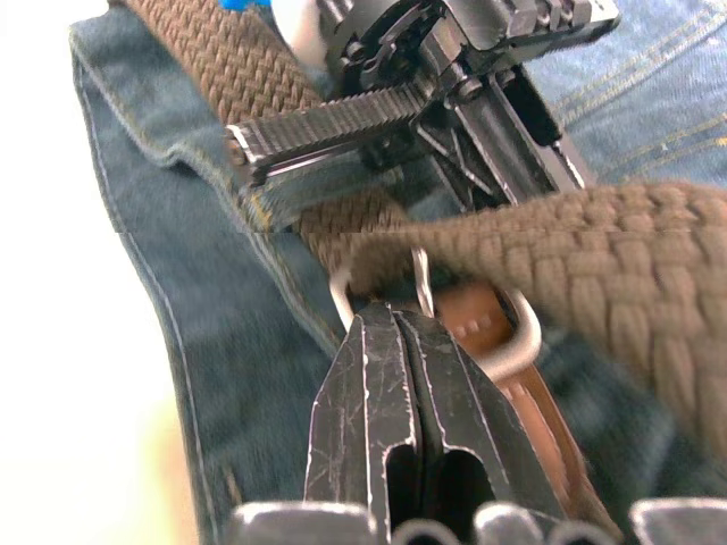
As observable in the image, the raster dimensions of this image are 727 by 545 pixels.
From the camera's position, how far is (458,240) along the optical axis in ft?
0.27

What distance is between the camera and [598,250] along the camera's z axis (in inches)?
2.70

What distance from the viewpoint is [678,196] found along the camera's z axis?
0.07 m

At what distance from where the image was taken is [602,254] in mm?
68

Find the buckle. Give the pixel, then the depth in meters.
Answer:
(526, 341), 0.099 meters

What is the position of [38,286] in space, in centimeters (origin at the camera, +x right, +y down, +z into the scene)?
(-9.8, 0.6, 13.2)

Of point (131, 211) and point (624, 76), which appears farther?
point (624, 76)

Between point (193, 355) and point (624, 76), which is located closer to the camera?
point (193, 355)

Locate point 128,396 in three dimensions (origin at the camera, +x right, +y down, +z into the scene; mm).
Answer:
(-61, 34, 115)

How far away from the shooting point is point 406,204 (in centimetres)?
13.7

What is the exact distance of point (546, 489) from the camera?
0.189 feet

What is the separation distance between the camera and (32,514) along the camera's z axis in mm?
102

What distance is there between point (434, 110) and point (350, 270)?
0.05 meters

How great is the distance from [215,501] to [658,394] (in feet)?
0.31

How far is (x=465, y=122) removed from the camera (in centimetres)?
11.9

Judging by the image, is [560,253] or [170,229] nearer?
[560,253]

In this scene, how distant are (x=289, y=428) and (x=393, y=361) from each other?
0.05m

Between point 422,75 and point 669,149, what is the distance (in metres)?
0.10
